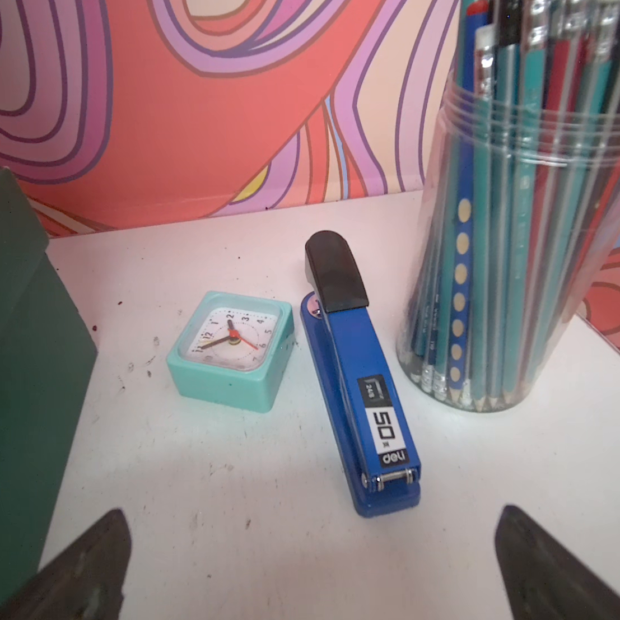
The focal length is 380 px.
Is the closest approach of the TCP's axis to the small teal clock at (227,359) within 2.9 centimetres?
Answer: No
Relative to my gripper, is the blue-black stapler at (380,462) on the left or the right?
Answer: Right
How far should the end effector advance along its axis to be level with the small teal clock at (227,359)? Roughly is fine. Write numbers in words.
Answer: Twelve centimetres
